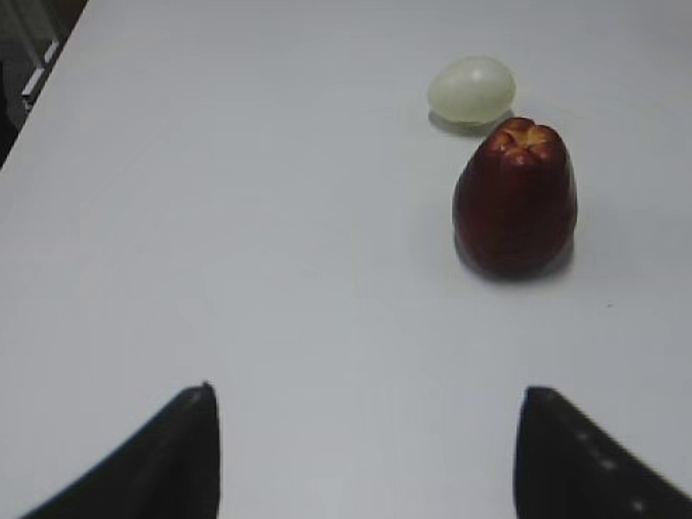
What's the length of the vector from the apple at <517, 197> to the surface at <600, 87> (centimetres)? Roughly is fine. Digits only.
21

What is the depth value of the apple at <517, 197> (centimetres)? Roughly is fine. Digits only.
37

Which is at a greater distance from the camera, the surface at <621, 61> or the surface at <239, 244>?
surface at <621, 61>

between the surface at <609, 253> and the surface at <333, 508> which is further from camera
surface at <609, 253>

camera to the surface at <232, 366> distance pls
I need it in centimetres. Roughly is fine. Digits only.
39

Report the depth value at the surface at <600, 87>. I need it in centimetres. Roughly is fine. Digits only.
53

